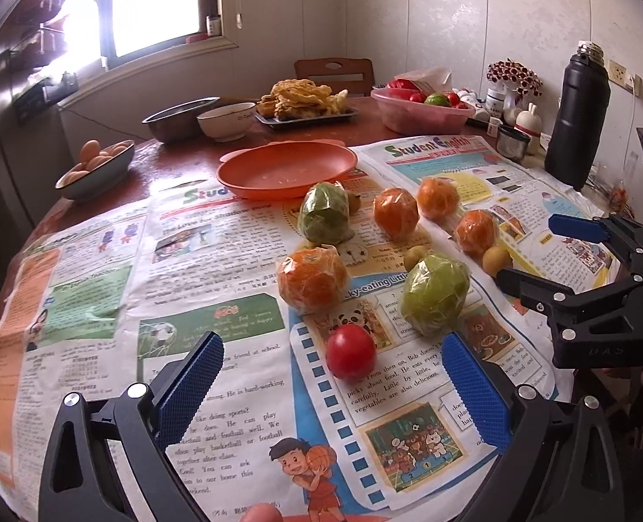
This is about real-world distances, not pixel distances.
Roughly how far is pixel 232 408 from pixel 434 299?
4.84 inches

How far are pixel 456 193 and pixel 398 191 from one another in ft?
0.212

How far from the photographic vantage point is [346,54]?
1217 mm

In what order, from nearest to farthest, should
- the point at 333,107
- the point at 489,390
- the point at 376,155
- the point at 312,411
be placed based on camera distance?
the point at 489,390 < the point at 312,411 < the point at 376,155 < the point at 333,107

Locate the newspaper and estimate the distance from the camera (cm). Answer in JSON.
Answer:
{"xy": [199, 253], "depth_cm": 21.2}

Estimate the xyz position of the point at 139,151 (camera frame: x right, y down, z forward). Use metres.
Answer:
(-0.439, -0.261, 0.502)

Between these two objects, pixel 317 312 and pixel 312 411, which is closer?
pixel 312 411

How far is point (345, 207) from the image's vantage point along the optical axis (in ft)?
0.647

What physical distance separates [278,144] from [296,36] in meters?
1.233

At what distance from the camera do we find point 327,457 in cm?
10.4

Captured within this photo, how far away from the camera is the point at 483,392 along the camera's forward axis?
0.069 m

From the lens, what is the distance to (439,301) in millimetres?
133

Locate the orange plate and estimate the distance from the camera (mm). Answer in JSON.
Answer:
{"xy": [287, 167], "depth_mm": 325}

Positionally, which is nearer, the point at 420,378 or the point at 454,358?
the point at 454,358

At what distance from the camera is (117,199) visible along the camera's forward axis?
0.318 meters

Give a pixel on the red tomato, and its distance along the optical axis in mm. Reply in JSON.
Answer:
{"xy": [350, 351], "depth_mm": 124}

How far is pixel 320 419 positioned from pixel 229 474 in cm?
5.6

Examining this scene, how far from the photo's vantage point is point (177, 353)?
0.146 metres

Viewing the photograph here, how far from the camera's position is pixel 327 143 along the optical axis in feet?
1.069

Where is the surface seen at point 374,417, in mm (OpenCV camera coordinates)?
(26, 80, 119)
